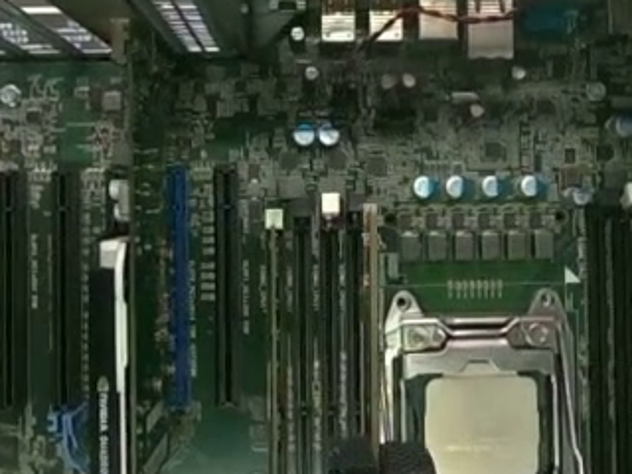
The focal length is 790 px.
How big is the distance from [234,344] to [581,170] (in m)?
0.15

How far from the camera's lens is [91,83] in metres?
0.30

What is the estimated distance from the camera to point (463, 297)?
30.7 centimetres

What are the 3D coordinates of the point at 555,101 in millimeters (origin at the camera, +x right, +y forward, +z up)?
(95, 305, 54)

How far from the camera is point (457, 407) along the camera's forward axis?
0.30 m

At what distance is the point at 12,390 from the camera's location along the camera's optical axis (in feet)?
0.97

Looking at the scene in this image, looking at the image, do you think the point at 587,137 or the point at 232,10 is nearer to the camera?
the point at 232,10

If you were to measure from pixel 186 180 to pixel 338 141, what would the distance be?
6.1 cm

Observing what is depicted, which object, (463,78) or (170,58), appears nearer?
(170,58)

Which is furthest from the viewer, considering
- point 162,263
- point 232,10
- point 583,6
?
point 583,6

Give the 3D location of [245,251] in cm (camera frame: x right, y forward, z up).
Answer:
(-2.7, 30.4, -0.5)

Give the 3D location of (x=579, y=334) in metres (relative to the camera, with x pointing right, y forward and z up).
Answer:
(0.103, 0.309, -0.038)

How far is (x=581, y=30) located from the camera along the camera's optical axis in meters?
0.30

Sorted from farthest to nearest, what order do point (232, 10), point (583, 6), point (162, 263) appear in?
1. point (583, 6)
2. point (162, 263)
3. point (232, 10)

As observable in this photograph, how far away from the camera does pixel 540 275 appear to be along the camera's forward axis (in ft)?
1.01

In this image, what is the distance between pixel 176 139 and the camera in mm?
303

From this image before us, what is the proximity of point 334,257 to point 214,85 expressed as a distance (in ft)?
0.27

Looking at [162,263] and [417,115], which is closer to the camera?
[162,263]

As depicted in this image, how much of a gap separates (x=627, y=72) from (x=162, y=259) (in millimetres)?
194

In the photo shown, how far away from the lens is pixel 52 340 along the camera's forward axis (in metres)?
0.30

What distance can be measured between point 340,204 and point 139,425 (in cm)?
11.0

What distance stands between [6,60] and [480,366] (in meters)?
0.22

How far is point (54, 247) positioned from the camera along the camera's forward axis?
0.975 ft
